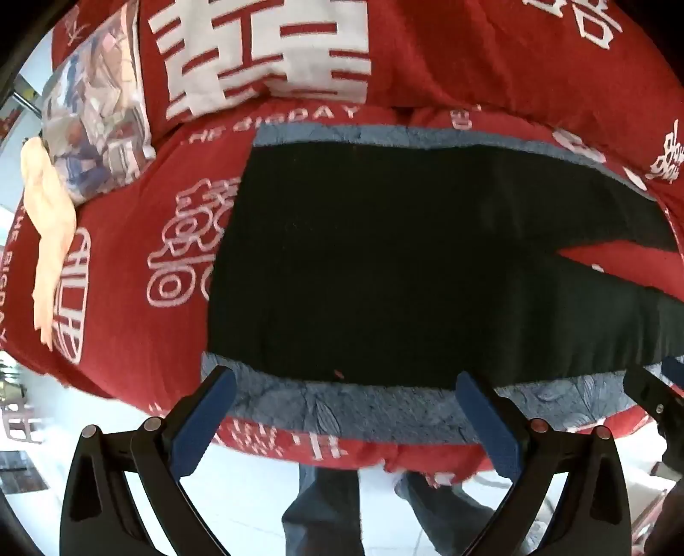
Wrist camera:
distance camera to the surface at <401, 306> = 22.3 cm
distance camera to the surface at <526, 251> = 21.6 cm
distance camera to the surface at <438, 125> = 32.3 cm
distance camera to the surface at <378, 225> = 24.9 cm
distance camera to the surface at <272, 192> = 26.8 cm
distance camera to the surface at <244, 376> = 21.9 cm
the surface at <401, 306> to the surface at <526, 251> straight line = 14.3 cm
